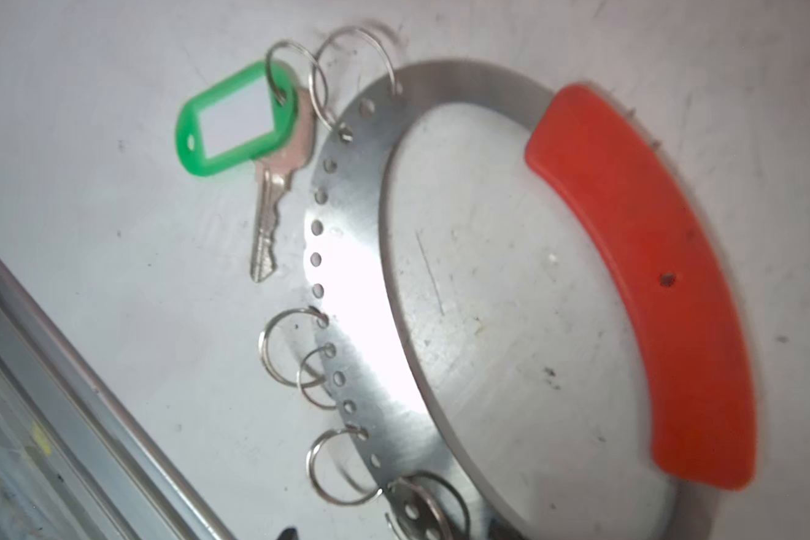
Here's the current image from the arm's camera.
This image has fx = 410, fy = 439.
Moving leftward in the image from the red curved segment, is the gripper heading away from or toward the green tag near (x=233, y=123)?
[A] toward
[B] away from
A
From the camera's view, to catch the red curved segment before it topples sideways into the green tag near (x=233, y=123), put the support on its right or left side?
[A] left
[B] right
A
